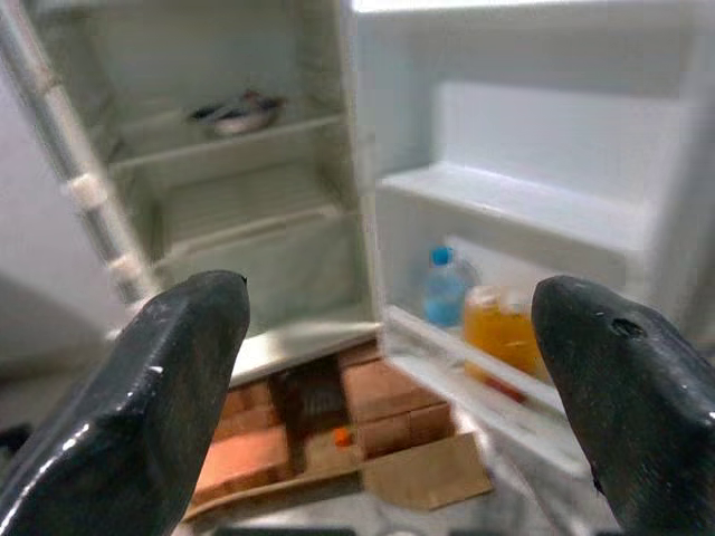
distance from camera to the spot at pixel (235, 333)? Roughly is fine.
Answer: 9 cm.
Between the spot at pixel (193, 252) and the spot at pixel (629, 219), what's the distance? Roughly is fine.
Answer: 67 cm.
How far does the spot at pixel (580, 395) lie from the point of view of this shot? Roughly is fine.
Answer: 8 cm.
How far is the spot at pixel (580, 395) to the orange juice bottle @ (503, 328)? Roughly is fine.
Answer: 55 cm.
What's the range from the camera to the orange juice bottle @ (503, 328)? Roughly is fine.
Answer: 61 cm.
